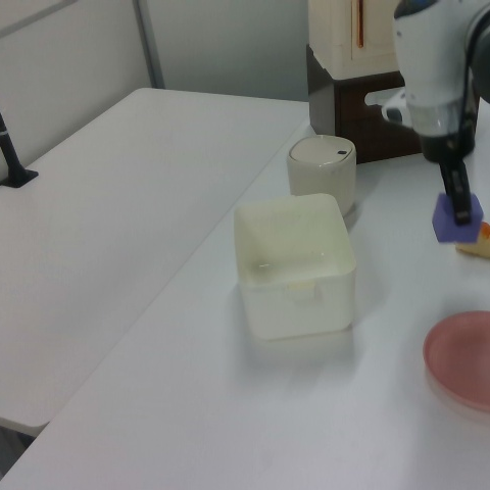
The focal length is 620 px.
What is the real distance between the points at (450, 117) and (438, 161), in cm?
7.9
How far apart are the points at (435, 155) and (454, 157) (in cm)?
2.7
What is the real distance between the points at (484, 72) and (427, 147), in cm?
18.3
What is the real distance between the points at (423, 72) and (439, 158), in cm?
14.1
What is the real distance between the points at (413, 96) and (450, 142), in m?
0.088
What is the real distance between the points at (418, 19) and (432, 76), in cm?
7.4
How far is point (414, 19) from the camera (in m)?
0.747
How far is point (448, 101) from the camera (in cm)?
81.3
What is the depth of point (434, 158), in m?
0.887
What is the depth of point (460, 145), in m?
0.865
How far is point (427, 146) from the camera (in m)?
0.881
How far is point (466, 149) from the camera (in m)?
0.873
